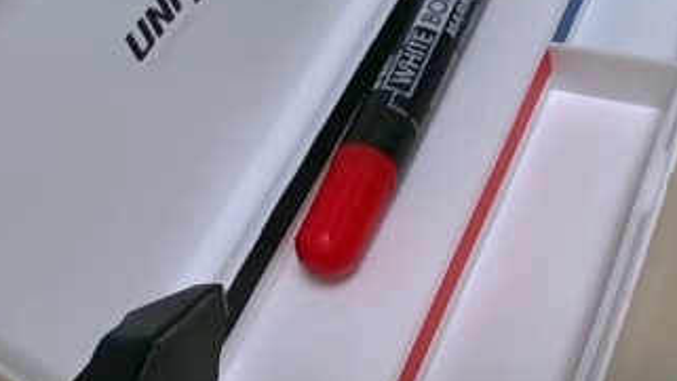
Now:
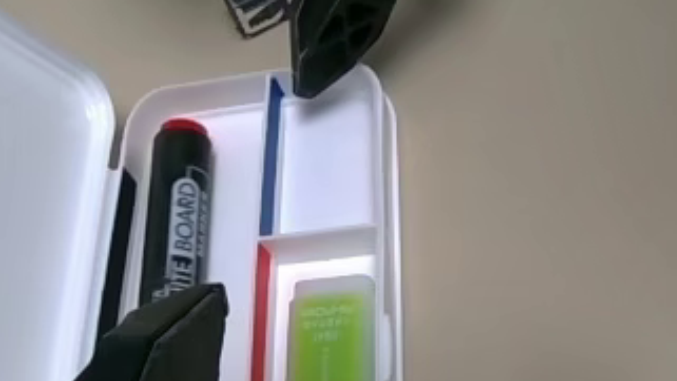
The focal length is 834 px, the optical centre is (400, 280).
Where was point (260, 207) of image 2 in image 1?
[559, 20]
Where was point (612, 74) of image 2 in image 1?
out of view
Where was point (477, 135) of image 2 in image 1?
out of view
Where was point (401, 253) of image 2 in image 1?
out of view
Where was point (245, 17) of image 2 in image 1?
out of view
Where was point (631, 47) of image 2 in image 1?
out of view
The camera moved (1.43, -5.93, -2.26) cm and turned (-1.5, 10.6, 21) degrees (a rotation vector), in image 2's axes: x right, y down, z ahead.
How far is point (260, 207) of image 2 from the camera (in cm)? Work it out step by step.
Match in image 1: (559, 20)
Lens distortion: small
Without the rotation = (559, 20) rotated by (1.5, -10.6, -21) degrees = (300, -14)
Parallax in y = -14 - 207 = -221 px
Pixels from centre = -14 - 280 = -294 px
Depth = (focal length * move down - pixels from centre * move ahead) / parallax = (834 * (-5.93) - (-294) * (-2.26)) / (-221) = (-4945.62 - 664.44) / (-221) = -5610.06 / (-221) = 25.4 cm
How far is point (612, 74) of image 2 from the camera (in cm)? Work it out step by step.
Match in image 1: out of view, so can't triangulate
Depth ~ 25.8 cm
